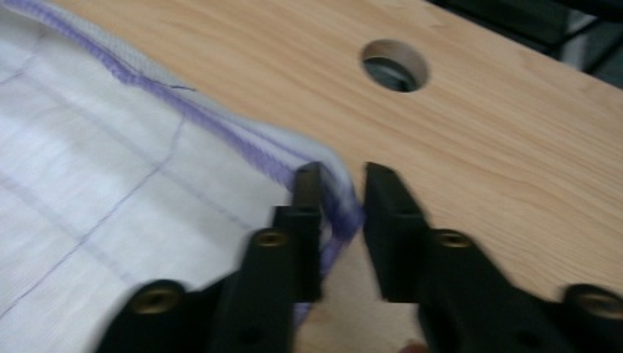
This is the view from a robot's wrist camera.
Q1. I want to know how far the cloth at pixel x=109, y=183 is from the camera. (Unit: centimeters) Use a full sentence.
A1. The range from the camera to the cloth at pixel x=109, y=183 is 15.1cm.

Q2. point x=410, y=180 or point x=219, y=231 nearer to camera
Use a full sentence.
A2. From the camera's viewpoint, the closer of point x=410, y=180 and point x=219, y=231 is point x=219, y=231.

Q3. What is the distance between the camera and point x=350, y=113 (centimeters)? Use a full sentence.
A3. Looking through the camera, point x=350, y=113 is about 19.3cm away.

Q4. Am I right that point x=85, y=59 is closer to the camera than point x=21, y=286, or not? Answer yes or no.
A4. no

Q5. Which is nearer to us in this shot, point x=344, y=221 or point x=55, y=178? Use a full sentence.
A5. In the depth comparison of point x=344, y=221 and point x=55, y=178, the closer one is point x=344, y=221.

